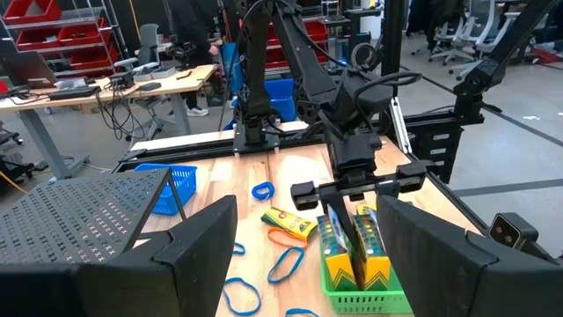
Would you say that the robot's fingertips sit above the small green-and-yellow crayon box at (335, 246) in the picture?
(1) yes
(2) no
1
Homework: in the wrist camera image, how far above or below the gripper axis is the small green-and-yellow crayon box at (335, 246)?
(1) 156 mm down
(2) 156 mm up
1
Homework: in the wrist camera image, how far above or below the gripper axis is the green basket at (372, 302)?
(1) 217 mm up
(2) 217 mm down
2
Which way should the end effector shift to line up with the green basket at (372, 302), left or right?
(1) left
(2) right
2
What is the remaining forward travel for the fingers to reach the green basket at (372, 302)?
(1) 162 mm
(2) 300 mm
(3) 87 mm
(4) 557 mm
1
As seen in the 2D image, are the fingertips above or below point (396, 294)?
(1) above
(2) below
1
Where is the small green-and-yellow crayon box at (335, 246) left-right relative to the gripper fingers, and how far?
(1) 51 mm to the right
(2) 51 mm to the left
1
